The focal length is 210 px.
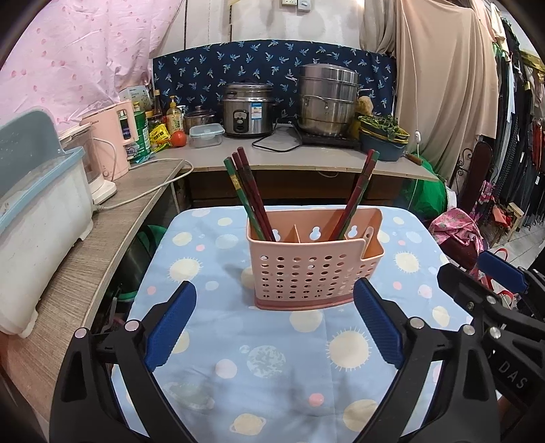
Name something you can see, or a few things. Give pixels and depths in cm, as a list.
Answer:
- pink caddy (307, 273): 25.9 cm

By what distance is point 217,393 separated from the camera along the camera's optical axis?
0.646 ft

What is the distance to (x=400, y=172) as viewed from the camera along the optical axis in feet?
2.34

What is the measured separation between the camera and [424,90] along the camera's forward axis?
0.81 m

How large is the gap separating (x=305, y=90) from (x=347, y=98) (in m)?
0.18

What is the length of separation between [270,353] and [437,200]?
3.639 ft

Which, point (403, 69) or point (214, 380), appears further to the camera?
point (403, 69)

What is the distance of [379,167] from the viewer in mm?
733

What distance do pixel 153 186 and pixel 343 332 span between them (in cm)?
54.9

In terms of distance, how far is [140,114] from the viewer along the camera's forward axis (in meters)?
0.60

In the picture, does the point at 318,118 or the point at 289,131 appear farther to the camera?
the point at 289,131

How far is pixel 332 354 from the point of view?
0.24 m

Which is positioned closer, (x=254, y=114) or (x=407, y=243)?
(x=407, y=243)

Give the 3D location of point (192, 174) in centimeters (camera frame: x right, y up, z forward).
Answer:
(-32.3, 18.8, 78.6)

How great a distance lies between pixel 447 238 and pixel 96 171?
4.962ft

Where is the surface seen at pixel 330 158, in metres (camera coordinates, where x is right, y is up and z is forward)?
(0.216, 0.233, 0.745)

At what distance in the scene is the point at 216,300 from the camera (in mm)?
319

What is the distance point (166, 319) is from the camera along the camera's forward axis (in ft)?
0.24
